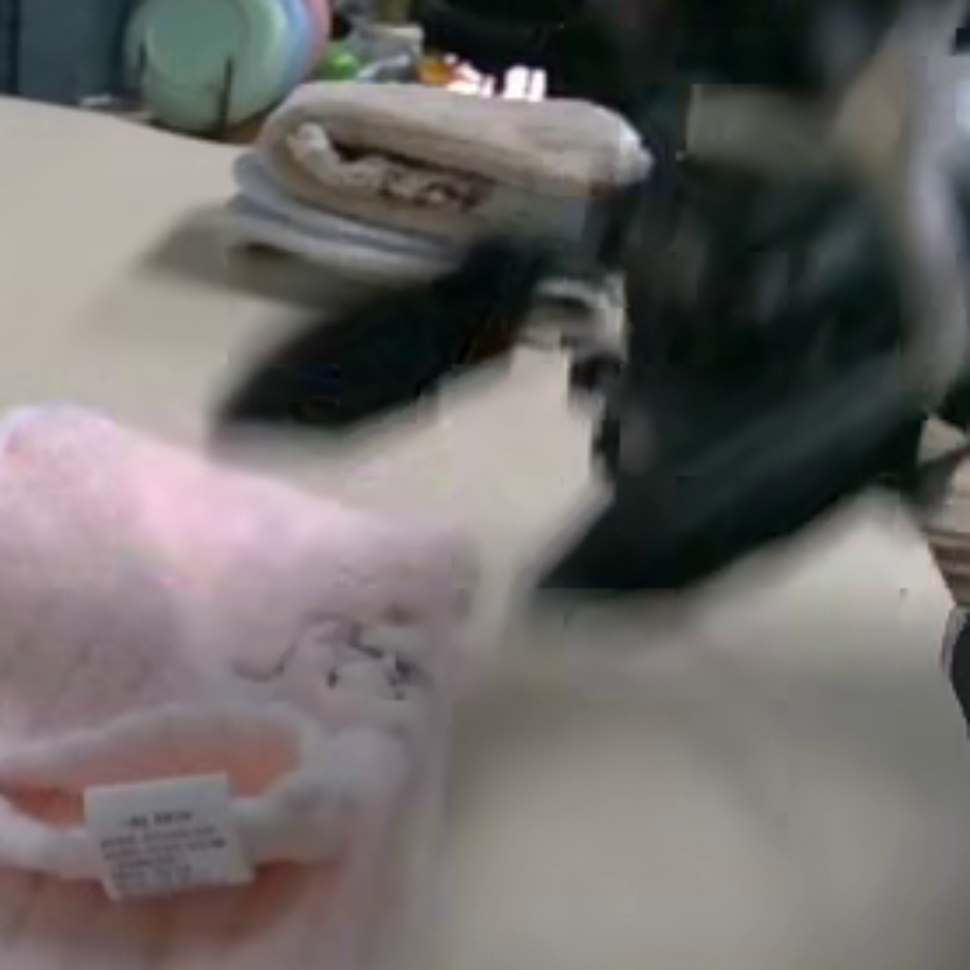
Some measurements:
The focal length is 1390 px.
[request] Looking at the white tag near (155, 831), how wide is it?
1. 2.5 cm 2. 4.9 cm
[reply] 1
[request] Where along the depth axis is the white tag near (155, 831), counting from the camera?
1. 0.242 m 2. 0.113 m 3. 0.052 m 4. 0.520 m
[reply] 1
